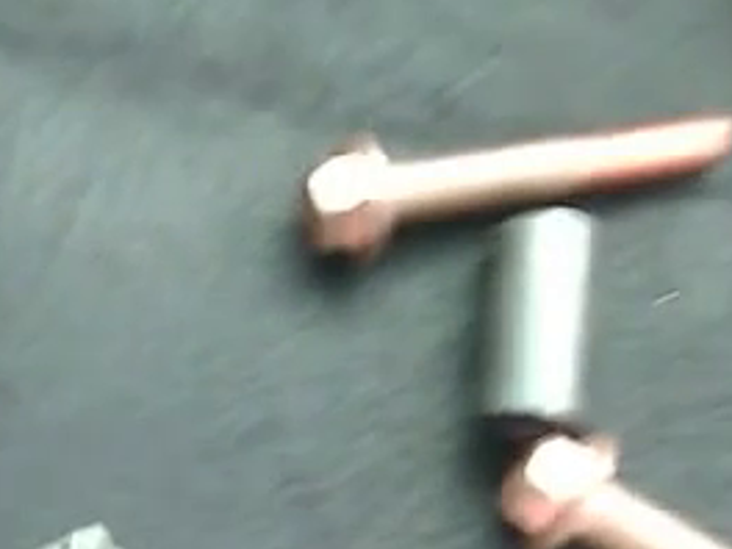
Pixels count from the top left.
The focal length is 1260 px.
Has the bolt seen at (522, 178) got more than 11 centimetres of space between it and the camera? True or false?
True
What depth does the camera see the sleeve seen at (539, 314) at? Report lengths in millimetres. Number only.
202
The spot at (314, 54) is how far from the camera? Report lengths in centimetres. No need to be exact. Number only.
23
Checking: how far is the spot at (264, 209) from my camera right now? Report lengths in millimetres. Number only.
215
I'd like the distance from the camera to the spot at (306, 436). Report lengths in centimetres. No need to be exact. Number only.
20
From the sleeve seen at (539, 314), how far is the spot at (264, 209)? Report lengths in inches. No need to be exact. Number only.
2
